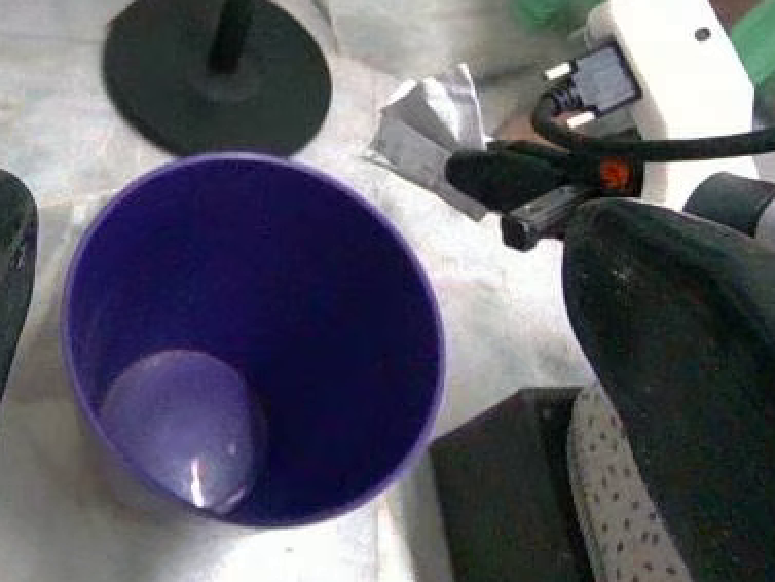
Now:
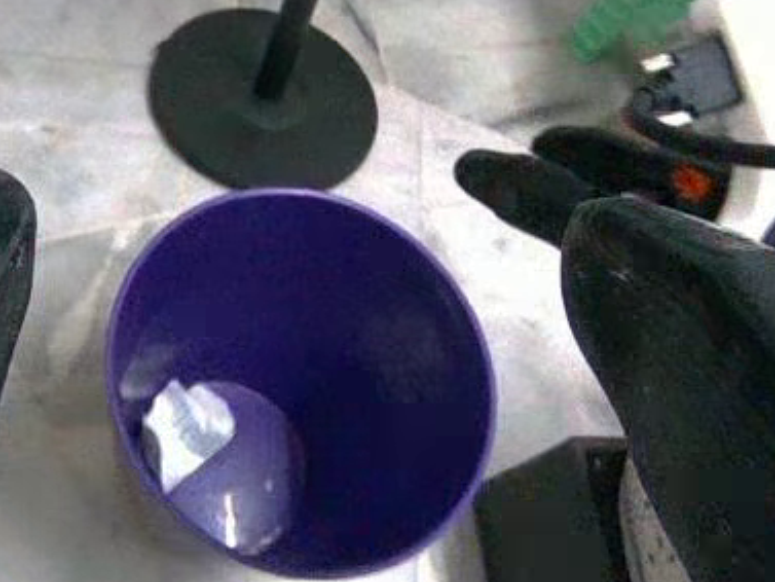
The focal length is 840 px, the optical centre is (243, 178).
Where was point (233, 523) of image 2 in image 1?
[198, 486]
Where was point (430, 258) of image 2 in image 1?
[385, 223]
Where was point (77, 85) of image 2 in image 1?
[30, 62]
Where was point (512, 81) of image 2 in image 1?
[463, 49]
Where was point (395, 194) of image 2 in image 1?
[350, 161]
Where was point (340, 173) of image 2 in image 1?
[295, 142]
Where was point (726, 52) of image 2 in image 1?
moved
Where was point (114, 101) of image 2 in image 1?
[68, 77]
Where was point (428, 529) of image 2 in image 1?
[383, 478]
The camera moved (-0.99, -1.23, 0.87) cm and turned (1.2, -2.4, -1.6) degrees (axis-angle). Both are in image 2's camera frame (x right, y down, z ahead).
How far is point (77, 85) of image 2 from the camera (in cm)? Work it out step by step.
Same point in image 1: (30, 62)
Lens distortion: small
With the camera's turn undone = (30, 62) rotated by (-1.2, 2.4, 1.6) degrees = (71, 76)
Shift in y = 76 − 85 = -9 px, too small to triangulate
Estimated depth ≈ 100.8 cm
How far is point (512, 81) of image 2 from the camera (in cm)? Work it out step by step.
Same point in image 1: (463, 49)
Lens distortion: small
With the camera's turn undone = (463, 49) rotated by (-1.2, 2.4, 1.6) degrees = (504, 72)
Shift in y = 72 − 81 = -9 px, too small to triangulate
Estimated depth ≈ 119.2 cm
